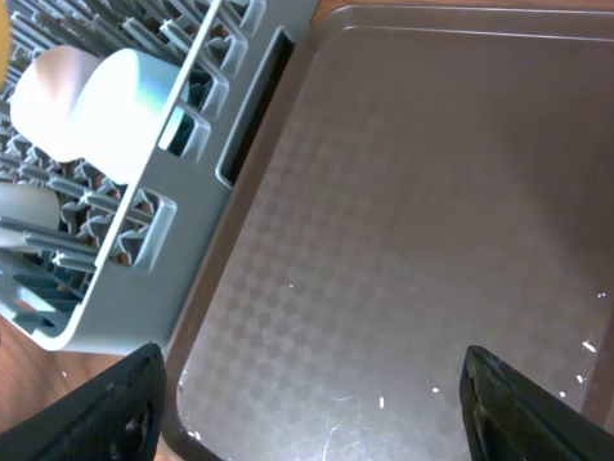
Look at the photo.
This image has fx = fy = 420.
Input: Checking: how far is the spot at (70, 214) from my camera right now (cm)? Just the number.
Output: 45.1
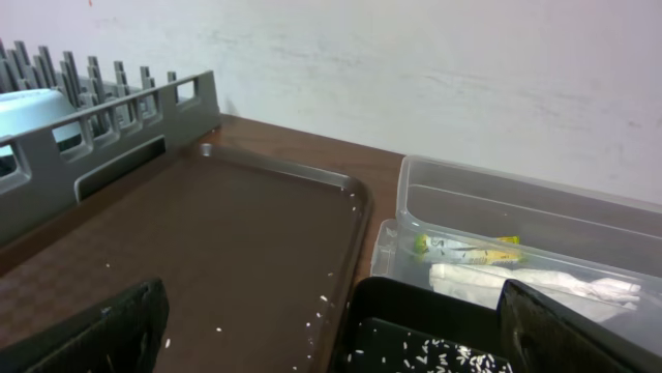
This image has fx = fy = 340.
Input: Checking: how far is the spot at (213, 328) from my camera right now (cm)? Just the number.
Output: 26.6
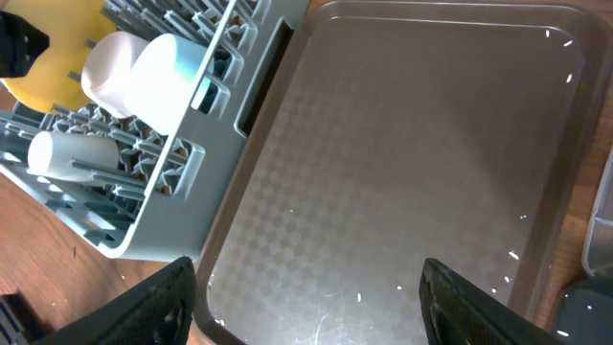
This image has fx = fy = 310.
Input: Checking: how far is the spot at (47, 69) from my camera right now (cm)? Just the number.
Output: 40.4
